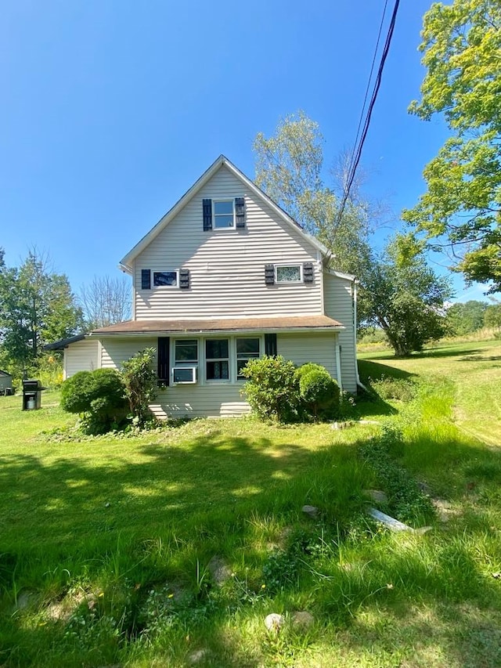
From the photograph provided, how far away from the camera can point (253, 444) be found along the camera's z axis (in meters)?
7.20

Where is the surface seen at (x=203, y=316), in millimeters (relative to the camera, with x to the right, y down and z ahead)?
(-1682, -622, 11375)

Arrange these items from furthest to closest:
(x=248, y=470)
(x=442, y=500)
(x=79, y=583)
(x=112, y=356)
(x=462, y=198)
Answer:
1. (x=462, y=198)
2. (x=112, y=356)
3. (x=248, y=470)
4. (x=442, y=500)
5. (x=79, y=583)

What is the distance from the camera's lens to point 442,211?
13945mm

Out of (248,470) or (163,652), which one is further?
(248,470)

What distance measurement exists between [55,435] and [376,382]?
10536 millimetres

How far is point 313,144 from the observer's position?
20.5 meters

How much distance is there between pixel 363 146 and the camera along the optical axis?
24.4 feet

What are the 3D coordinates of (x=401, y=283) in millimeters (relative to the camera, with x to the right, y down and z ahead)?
(10708, -3597, 22266)

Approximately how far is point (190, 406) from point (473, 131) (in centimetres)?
1524

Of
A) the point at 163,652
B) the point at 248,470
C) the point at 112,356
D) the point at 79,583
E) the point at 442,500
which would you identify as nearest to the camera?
the point at 163,652

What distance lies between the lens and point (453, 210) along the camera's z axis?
539 inches

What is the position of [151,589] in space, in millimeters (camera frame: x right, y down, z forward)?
(-836, 2155, 2660)

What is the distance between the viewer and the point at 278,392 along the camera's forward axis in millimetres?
8773

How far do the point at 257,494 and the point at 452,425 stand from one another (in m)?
4.73

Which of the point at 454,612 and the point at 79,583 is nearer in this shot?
the point at 454,612

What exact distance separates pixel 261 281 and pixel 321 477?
8.10 m

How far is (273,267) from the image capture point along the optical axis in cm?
1145

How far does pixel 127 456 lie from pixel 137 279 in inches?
268

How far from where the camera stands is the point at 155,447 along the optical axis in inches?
288

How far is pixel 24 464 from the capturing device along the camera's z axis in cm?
637

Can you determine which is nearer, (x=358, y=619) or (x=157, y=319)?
(x=358, y=619)

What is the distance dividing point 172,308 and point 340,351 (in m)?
6.25
